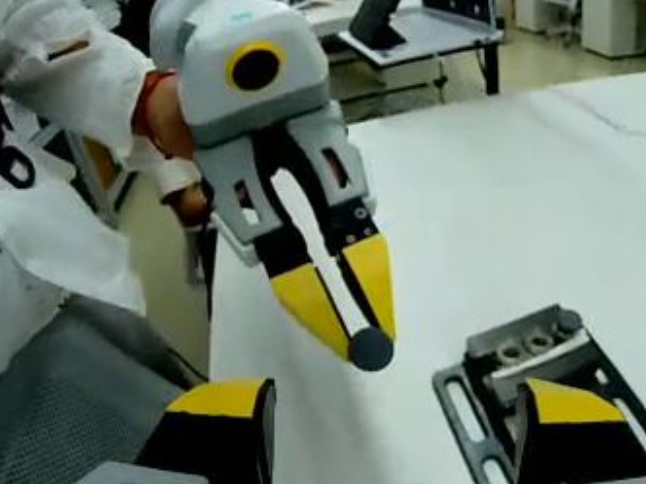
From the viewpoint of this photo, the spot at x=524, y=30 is 3.575 meters away.
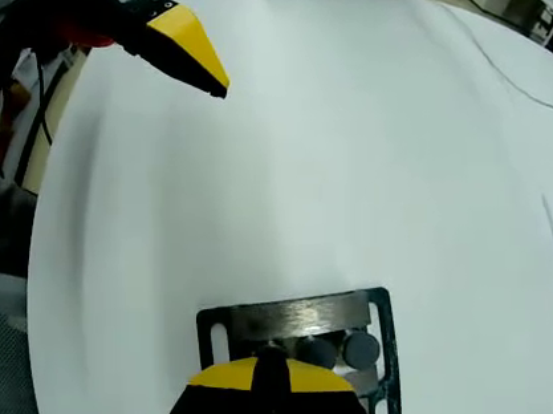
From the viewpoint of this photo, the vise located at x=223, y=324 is 0.178 meters away.
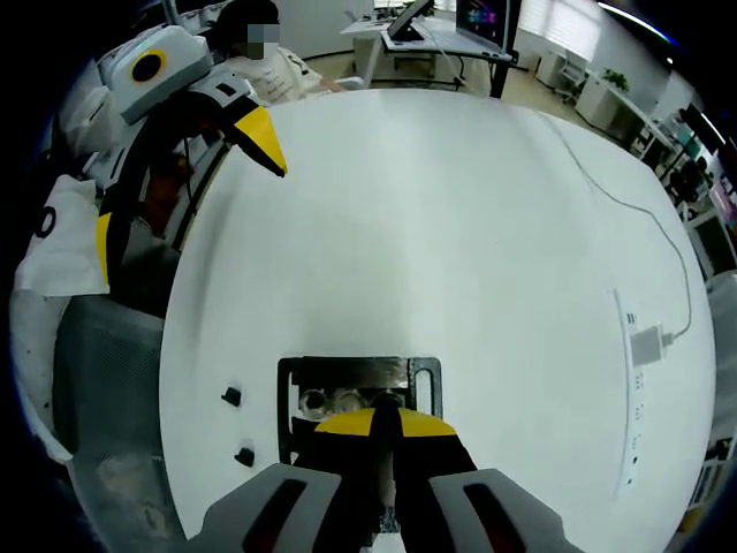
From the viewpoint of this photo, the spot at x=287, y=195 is 0.268 meters away.
